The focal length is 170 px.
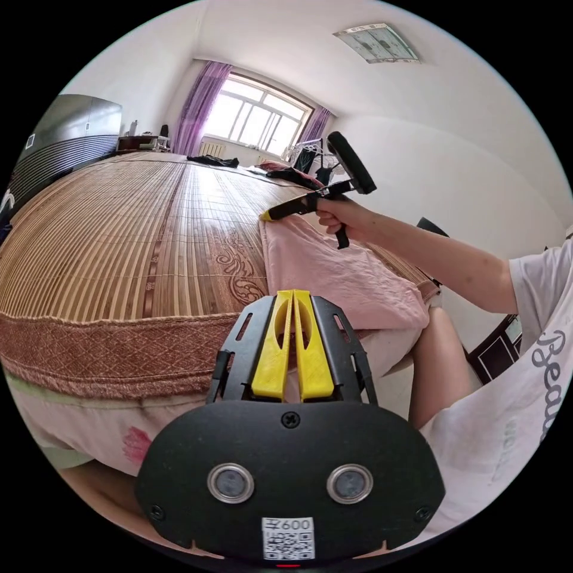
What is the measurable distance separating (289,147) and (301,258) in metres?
5.21

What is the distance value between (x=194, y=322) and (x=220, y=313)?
0.04m

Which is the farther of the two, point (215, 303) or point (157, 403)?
point (215, 303)

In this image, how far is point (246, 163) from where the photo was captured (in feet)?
12.13

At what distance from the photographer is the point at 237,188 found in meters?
0.76

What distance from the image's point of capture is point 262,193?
32.31 inches

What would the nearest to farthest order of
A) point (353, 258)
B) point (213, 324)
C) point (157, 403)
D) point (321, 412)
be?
point (321, 412)
point (157, 403)
point (213, 324)
point (353, 258)

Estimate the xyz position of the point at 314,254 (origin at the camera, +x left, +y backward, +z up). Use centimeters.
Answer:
(-5.8, -41.5, 9.3)

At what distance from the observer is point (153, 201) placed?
37.7 centimetres

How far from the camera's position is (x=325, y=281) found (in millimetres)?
351

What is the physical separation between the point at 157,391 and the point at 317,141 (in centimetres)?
415.0

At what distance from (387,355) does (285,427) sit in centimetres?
41.4

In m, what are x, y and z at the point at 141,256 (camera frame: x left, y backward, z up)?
(0.265, -0.226, 0.062)

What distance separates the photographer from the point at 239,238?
1.294 ft

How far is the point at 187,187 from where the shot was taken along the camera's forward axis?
0.56 meters

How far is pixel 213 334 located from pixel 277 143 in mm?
5506

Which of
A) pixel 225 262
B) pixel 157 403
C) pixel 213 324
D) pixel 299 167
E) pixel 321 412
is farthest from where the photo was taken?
pixel 299 167

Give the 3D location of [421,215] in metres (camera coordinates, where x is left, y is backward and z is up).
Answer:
(-2.444, -2.385, 1.428)

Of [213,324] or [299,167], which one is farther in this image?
[299,167]

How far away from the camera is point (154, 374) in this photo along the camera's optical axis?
127mm

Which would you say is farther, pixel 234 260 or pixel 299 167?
pixel 299 167

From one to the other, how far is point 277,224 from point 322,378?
46.5 centimetres

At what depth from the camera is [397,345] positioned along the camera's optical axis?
0.40 m
